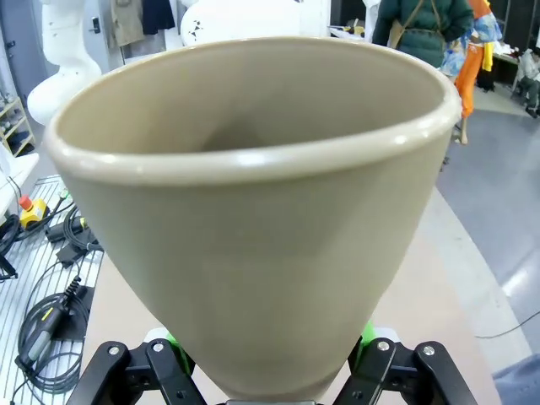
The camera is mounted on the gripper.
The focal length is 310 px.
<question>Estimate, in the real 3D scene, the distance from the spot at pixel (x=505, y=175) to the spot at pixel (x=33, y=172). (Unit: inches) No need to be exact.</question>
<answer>167 in</answer>
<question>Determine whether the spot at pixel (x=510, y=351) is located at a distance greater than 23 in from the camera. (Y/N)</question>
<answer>Y</answer>
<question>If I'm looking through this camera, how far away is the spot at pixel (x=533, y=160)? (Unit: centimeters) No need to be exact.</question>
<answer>232 cm</answer>
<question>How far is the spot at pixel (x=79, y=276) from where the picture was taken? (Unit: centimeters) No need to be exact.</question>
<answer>63 cm</answer>
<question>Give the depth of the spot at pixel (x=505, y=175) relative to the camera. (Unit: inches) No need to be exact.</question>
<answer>83 in</answer>
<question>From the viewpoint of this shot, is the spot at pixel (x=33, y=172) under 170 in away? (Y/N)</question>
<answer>Y</answer>
